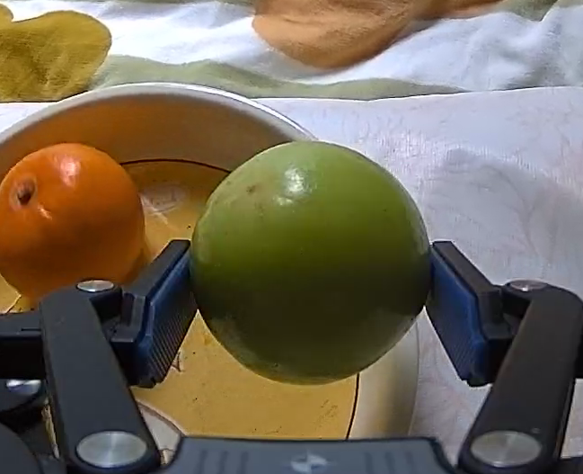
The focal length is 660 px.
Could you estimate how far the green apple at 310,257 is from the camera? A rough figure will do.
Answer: Around 12 centimeters
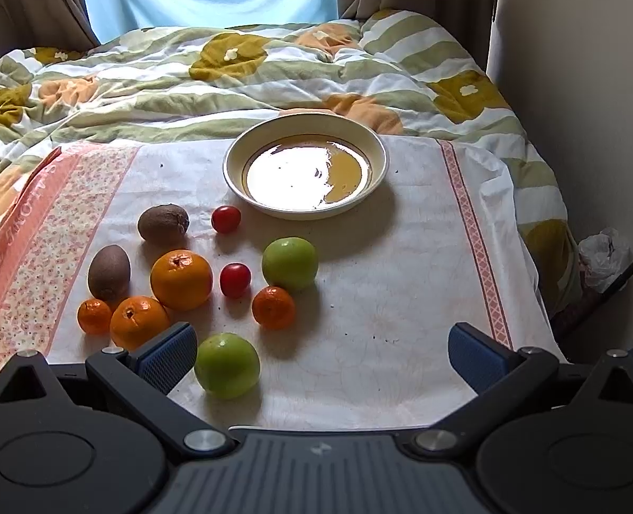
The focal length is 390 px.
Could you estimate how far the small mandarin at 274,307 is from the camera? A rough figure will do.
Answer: Around 34 centimeters
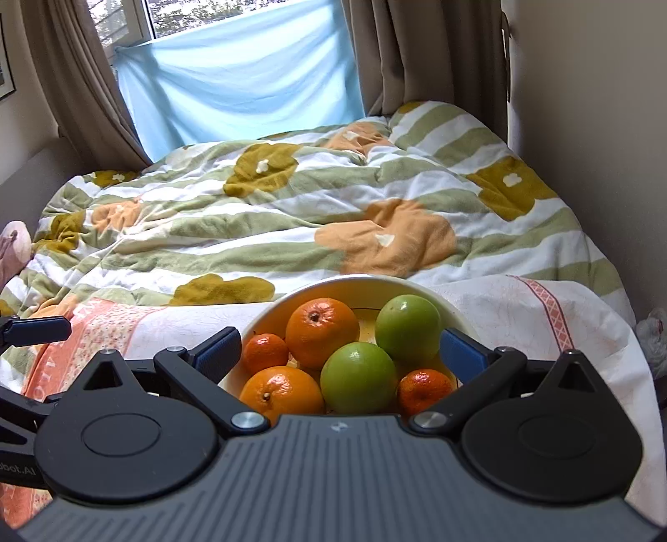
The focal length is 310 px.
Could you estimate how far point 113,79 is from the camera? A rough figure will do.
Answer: Around 102 centimeters
